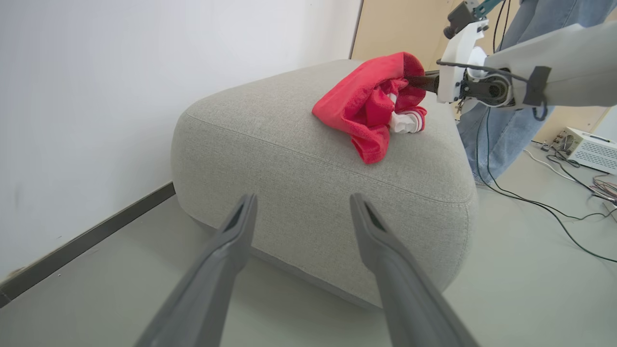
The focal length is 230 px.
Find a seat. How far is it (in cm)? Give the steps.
Location: (313, 159)
Endpoints: (196, 102), (470, 236)
Apparent span = √((470 − 196)² + (236 − 102)²) = 305 px
True span ≈ 52.0 cm
Distance = focal length × true span / apparent span = 230 × 52.0 / 305 = 39.2 cm
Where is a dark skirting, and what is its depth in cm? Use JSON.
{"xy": [87, 241], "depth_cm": 54.4}
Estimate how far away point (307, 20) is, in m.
1.10
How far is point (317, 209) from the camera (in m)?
0.37
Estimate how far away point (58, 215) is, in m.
0.47
